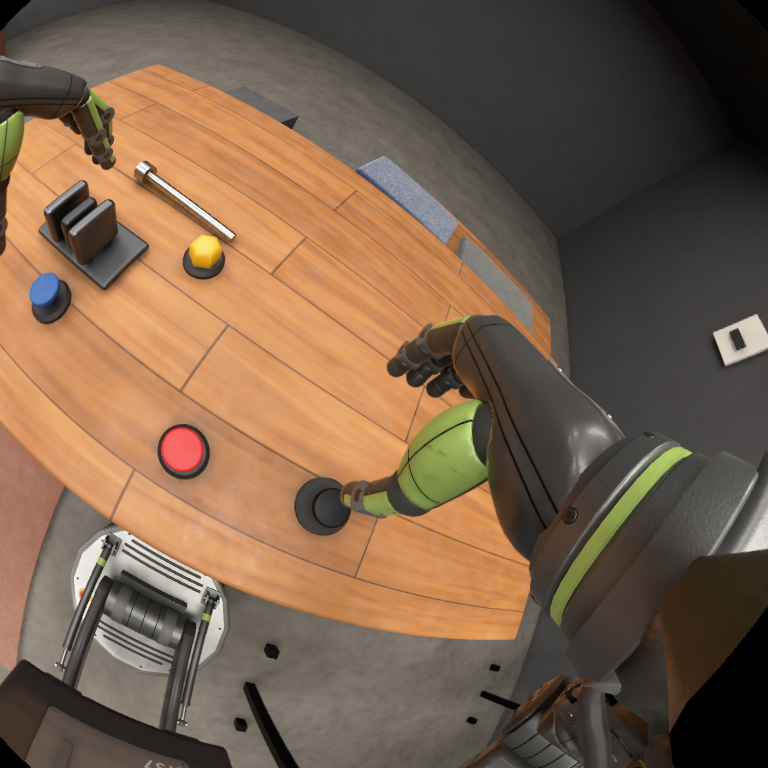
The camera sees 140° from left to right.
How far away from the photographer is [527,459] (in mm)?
73

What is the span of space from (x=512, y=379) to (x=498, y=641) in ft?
7.506

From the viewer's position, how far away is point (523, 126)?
319.0 centimetres

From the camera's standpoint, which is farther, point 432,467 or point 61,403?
point 61,403

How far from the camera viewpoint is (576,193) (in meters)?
3.691

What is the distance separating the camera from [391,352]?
61.6 centimetres

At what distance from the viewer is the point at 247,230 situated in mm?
508

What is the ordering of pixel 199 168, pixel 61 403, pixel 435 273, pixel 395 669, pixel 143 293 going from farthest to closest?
pixel 395 669
pixel 435 273
pixel 199 168
pixel 143 293
pixel 61 403

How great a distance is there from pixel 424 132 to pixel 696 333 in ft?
12.039

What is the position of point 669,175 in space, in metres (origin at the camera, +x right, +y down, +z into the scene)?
(4.289, -3.132, 2.541)

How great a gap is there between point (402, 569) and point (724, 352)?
2.859 metres

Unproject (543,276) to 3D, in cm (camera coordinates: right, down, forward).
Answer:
(195.1, -131.5, 335.3)

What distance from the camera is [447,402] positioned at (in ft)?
2.179

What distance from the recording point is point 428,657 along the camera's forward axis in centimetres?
120.2

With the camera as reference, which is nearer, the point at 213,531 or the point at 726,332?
the point at 213,531

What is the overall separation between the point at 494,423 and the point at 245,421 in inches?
16.25

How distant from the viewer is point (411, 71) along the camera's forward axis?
9.772ft

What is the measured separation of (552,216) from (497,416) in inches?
224.67

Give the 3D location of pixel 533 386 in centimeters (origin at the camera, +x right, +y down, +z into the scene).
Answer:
(4.4, 0.1, 8.6)

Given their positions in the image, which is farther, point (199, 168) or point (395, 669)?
point (395, 669)

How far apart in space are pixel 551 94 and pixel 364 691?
6.211 meters

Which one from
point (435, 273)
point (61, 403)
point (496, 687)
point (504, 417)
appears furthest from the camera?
point (496, 687)

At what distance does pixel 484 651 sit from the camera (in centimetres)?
139.2
